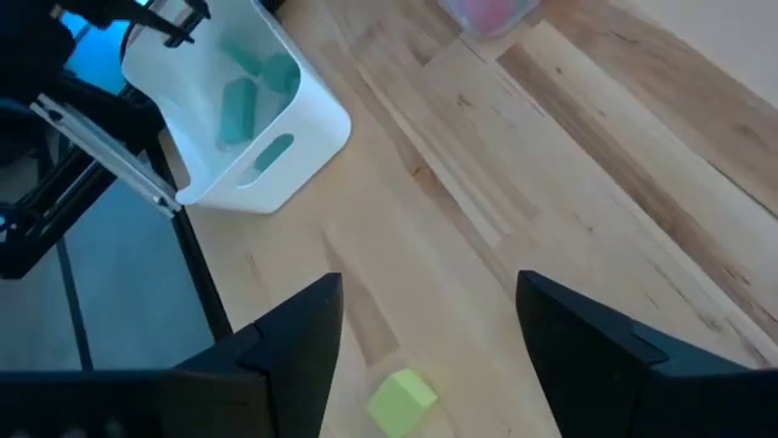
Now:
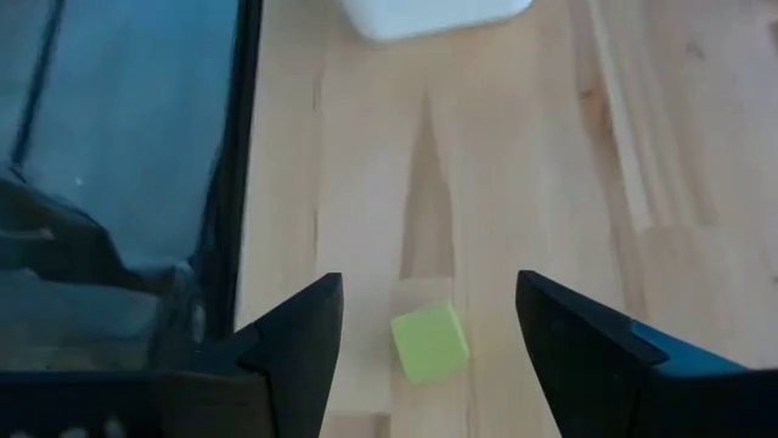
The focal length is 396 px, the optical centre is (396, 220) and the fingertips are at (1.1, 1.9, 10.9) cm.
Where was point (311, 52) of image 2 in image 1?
[237, 241]
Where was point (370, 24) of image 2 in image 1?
[263, 205]
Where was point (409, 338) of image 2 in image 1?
[383, 409]
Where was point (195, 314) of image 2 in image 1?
out of view
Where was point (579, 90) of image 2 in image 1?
[410, 170]
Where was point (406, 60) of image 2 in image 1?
[297, 212]
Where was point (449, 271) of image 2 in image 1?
[394, 344]
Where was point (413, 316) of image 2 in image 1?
[382, 390]
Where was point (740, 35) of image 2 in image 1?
[482, 77]
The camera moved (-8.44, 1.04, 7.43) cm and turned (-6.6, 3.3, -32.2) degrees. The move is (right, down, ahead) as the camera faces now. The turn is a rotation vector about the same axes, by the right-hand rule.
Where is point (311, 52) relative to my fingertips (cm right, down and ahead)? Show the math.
In image 1: (237, 241)
Lens distortion: small
With the camera's turn undone = (237, 241) rotated by (6.6, -3.3, 32.2) degrees = (235, 100)
Parallax in x = 235 - 311 = -76 px
Pixels from centre = 235 - 396 = -161 px
Depth = (focal length × move right - pixels from centre × move ahead) / parallax = (396 × (-8.44) - (-161) × 7.43) / (-76) = (-3342.24 - (-1196.23)) / (-76) = -2146.01 / (-76) = 28.2 cm
Right of the camera = (x - centre x) × depth / focal length = (311 - 396) × 28.2 / 396 = -6.1 cm
Down from the camera = (y - centre y) × depth / focal length = (52 - 220) × 28.2 / 396 = -12.0 cm
Offset = (right, down, depth) - fingertips = (-6.1, -12.0, 28.2) - (1.1, 1.9, 10.9) = (-7.2, -13.9, 17.3) cm
Between the fingers? no
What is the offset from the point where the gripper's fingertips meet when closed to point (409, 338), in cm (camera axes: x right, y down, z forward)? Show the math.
In image 1: (383, 409)
Lens distortion: small
With the camera's turn undone = (383, 409) rotated by (6.6, -3.3, 32.2) degrees = (279, 319)
Parallax in x = 279 - 409 = -130 px
Pixels from centre = 279 - 396 = -117 px
Depth = (focal length × move right - pixels from centre × move ahead) / parallax = (396 × (-8.44) - (-117) × 7.43) / (-130) = (-3342.24 - (-869.31)) / (-130) = -2472.93 / (-130) = 19.0 cm
Right of the camera = (x - centre x) × depth / focal length = (409 - 396) × 19.0 / 396 = 0.6 cm
Down from the camera = (y - centre y) × depth / focal length = (338 - 220) × 19.0 / 396 = 5.7 cm
Offset = (right, down, depth) - fingertips = (0.6, 5.7, 19.0) - (1.1, 1.9, 10.9) = (-0.5, 3.8, 8.1) cm
Between the fingers? no
